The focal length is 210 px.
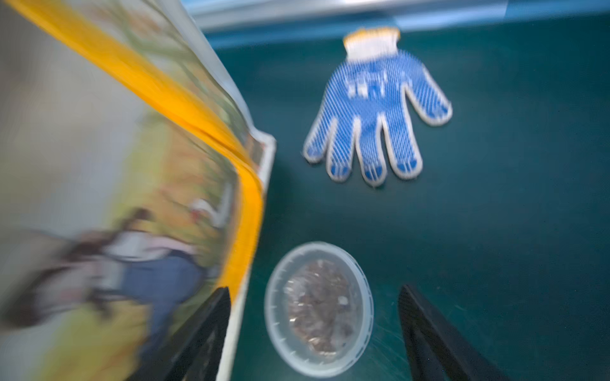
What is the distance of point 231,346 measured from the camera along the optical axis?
0.08m

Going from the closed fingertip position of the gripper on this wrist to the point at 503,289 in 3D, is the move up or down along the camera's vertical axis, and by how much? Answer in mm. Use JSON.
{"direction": "down", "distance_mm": 28}

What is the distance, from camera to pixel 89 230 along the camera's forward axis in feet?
0.36

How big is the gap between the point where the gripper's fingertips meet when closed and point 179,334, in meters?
0.05

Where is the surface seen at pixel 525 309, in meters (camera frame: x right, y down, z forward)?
(0.166, 0.089, 0.160)

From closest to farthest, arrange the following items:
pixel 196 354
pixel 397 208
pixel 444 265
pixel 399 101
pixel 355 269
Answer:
pixel 196 354 < pixel 355 269 < pixel 444 265 < pixel 397 208 < pixel 399 101

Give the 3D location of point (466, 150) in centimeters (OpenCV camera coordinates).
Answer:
(16.9, -3.1, 22.2)

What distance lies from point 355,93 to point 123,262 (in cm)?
28.6

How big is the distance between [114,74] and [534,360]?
0.990ft

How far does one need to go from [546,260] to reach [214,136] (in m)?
0.27

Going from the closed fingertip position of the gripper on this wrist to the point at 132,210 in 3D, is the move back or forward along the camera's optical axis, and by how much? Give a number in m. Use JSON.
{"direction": "forward", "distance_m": 0.033}

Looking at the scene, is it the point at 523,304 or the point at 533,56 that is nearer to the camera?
the point at 523,304

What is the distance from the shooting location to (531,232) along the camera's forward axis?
7.03 inches

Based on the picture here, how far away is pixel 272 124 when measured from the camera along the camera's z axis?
317 millimetres

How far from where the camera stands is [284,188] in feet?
0.87

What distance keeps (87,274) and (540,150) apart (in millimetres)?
357

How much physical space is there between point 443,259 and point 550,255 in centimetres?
7.5

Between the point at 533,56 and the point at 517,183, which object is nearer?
the point at 517,183

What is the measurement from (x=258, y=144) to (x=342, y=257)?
171mm

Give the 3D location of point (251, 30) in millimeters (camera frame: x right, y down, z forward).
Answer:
(-93, -249, 374)

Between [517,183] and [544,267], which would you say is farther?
[517,183]

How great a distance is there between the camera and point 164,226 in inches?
5.65

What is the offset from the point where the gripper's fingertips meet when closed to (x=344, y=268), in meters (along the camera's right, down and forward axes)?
(0.024, 0.006, 0.058)

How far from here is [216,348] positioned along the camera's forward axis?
2.76 inches

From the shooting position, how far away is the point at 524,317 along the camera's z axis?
0.519ft

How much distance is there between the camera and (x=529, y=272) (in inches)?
6.62

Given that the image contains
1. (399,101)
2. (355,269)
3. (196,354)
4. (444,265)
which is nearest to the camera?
(196,354)
